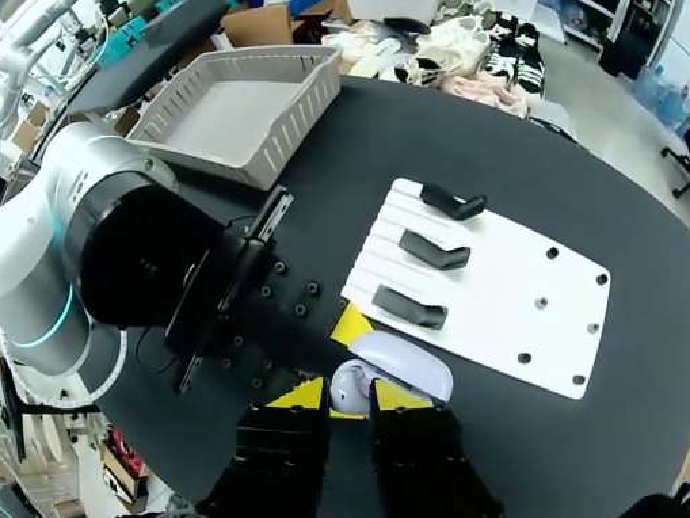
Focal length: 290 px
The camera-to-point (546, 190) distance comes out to 29.3 cm.
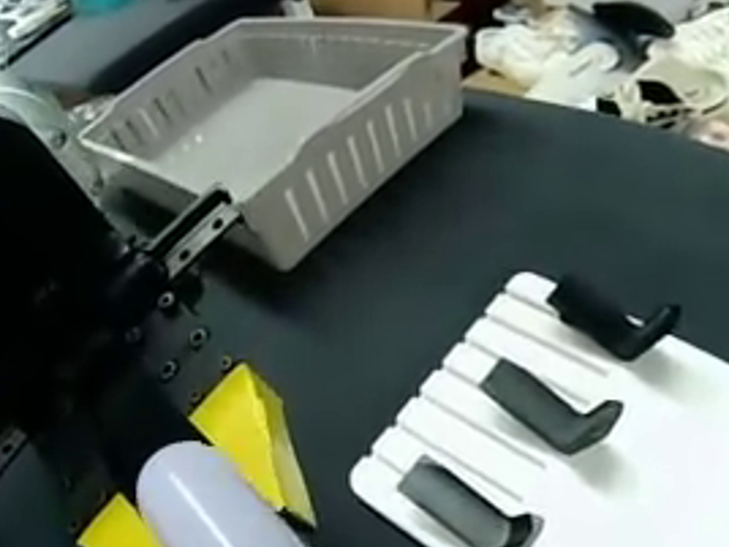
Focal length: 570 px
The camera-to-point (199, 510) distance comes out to 10.4 cm.
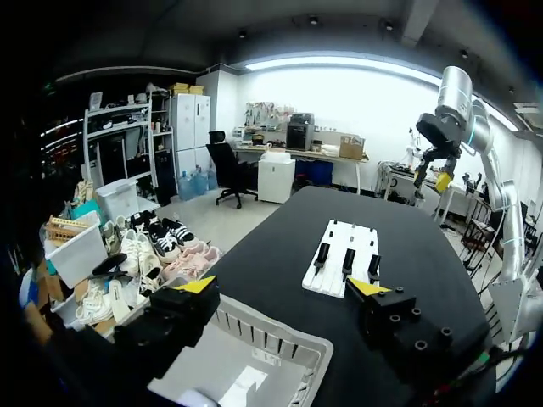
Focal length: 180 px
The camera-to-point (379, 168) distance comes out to 266.6 cm.
